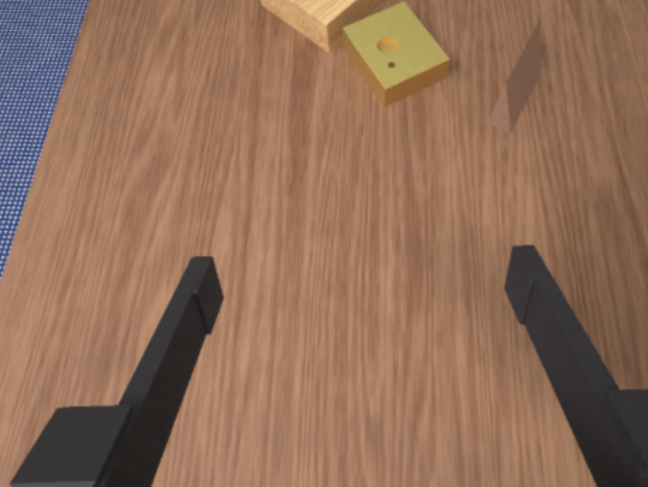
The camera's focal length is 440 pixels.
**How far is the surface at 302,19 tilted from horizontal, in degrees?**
90°

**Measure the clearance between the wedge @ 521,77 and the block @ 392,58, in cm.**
5 centimetres

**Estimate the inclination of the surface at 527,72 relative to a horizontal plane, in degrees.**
67°

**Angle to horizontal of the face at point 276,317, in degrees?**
0°

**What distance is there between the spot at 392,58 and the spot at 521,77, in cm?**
11 centimetres

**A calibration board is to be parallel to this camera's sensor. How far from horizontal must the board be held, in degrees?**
21°

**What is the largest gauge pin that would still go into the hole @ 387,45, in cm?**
2 centimetres

